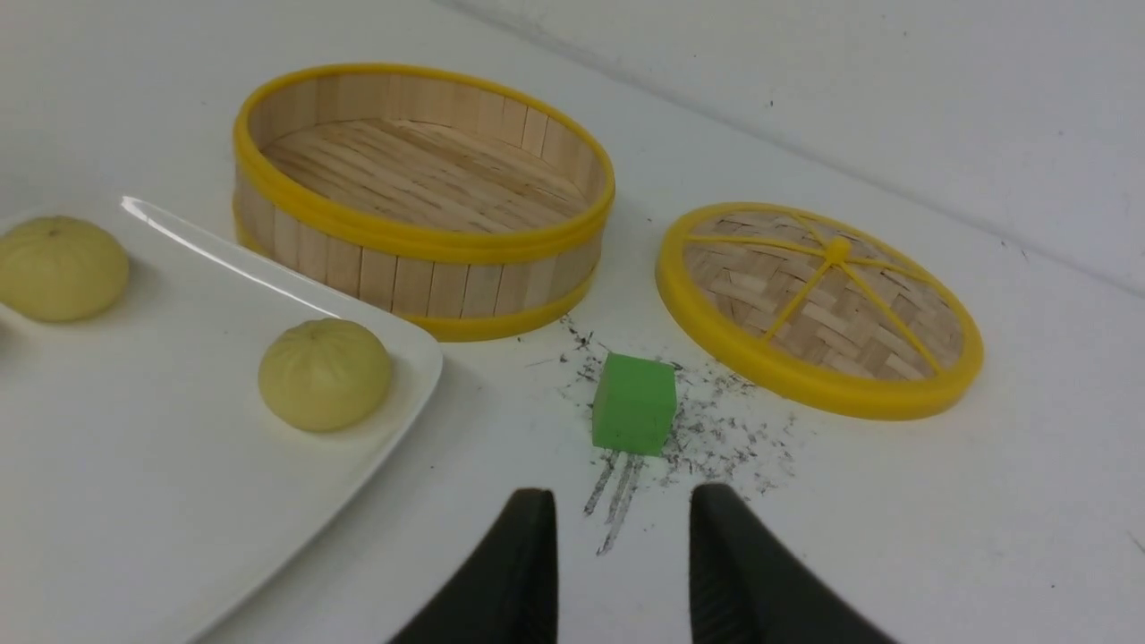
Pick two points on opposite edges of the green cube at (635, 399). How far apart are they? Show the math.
Actual span ≈ 4.6 cm
Edge pixels: (626, 450), (644, 359)
Span in the image = sqrt((644 - 626)^2 + (450 - 359)^2) = 93 px
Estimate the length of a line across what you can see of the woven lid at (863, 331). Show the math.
Actual span ≈ 20.8 cm
Edge pixels: (665, 242), (970, 380)
Span in the image = sqrt((970 - 665)^2 + (380 - 242)^2) = 335 px
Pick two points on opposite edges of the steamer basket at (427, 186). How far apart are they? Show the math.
Actual span ≈ 22.1 cm
Edge pixels: (245, 104), (593, 269)
Span in the image = sqrt((593 - 245)^2 + (269 - 104)^2) = 385 px
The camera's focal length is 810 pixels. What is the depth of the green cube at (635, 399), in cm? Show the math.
Depth = focal length * actual span / span in the image = 810 * 4.6 / 93 = 40.1 cm
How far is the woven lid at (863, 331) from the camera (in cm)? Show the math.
Depth = focal length * actual span / span in the image = 810 * 20.8 / 335 = 50.3 cm
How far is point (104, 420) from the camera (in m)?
0.345
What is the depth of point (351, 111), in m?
0.558
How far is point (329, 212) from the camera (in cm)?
40.4
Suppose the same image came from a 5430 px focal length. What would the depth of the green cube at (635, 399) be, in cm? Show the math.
Depth = focal length * actual span / span in the image = 5430 * 4.6 / 93 = 268.6 cm
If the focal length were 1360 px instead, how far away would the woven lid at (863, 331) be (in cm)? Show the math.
Depth = focal length * actual span / span in the image = 1360 * 20.8 / 335 = 84.4 cm
